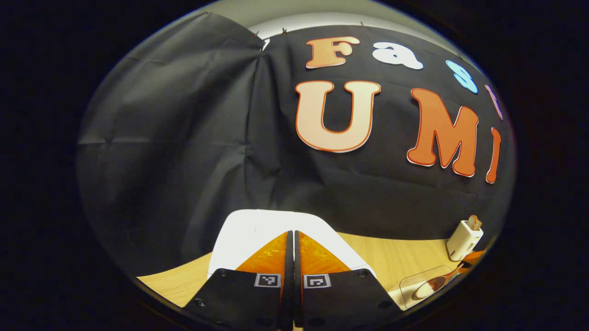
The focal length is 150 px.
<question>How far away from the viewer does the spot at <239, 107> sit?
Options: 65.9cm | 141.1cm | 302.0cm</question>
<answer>65.9cm</answer>
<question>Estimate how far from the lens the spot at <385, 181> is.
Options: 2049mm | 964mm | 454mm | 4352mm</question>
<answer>454mm</answer>
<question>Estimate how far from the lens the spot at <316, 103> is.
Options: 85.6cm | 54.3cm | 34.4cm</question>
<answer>54.3cm</answer>
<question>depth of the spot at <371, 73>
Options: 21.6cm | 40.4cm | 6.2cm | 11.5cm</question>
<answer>40.4cm</answer>
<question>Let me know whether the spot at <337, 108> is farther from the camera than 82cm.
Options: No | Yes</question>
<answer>No</answer>
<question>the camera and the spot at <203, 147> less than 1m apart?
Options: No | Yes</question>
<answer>Yes</answer>
